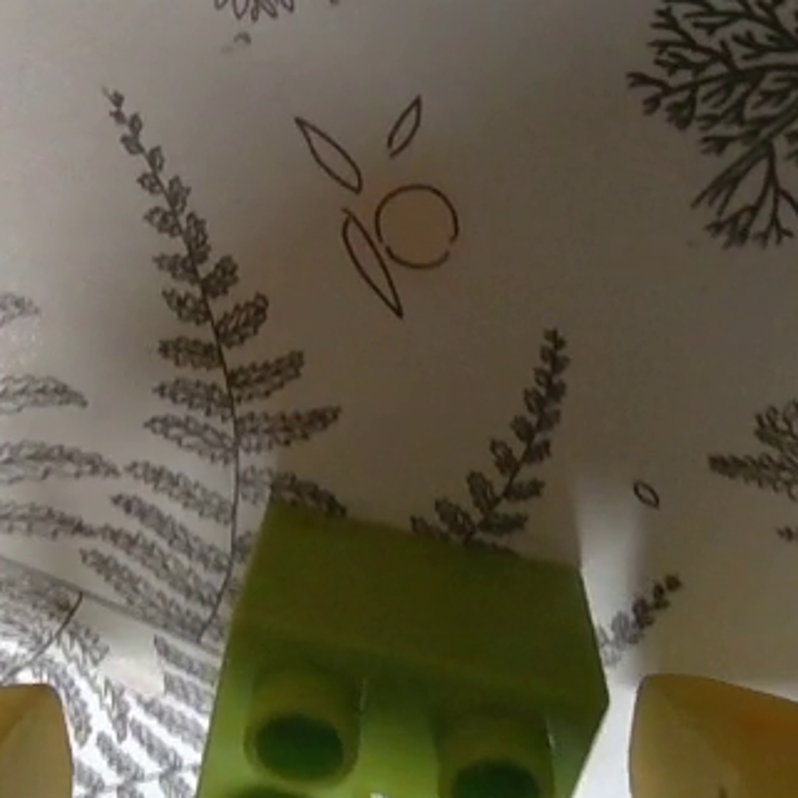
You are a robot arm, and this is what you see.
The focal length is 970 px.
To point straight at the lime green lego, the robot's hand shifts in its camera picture up.
